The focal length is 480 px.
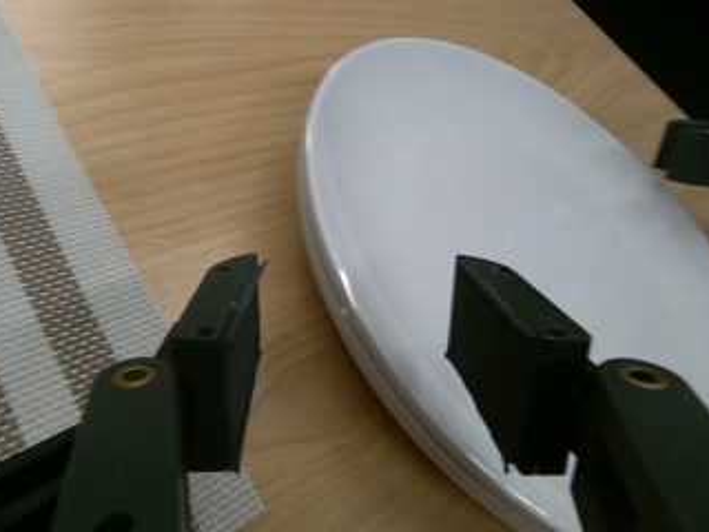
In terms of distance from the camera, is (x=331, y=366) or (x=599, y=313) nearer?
(x=331, y=366)

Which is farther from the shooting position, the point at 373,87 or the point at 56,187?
the point at 373,87

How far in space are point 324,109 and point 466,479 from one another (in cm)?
11.4

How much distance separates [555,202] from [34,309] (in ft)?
0.696

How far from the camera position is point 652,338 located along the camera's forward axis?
0.209 meters

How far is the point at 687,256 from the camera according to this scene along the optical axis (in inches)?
9.31

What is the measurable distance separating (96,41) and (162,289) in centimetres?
9.7

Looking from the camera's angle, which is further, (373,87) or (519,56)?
(519,56)

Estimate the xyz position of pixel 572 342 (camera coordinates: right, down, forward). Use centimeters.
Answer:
(3.1, 1.1, 7.1)

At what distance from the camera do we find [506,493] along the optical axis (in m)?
0.102

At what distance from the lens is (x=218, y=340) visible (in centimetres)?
6.6

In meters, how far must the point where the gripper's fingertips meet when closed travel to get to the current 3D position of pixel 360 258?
0.032

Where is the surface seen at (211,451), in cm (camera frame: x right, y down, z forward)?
(-2.1, 2.8, 7.0)

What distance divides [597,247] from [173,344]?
8.35 inches

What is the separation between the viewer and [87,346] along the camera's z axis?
107 mm

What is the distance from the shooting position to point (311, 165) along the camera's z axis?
13.9 centimetres

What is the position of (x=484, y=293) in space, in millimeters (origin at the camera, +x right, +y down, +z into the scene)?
(23, 5, 87)

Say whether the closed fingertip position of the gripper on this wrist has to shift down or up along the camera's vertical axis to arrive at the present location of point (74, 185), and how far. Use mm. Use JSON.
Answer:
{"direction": "up", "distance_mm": 30}

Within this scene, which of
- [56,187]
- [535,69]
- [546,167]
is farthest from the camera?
[535,69]

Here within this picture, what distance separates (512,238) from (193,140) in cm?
13.2

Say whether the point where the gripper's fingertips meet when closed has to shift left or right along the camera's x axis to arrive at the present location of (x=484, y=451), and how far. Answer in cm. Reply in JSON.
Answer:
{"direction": "right", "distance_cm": 3.0}

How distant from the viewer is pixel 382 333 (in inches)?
4.87

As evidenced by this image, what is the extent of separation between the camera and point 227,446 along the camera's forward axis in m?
0.070

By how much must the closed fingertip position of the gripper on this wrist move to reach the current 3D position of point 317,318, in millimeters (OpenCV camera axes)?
(-11, 8, 30)

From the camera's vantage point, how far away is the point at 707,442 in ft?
0.193

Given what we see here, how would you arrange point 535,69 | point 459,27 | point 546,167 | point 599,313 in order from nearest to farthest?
point 599,313
point 546,167
point 459,27
point 535,69
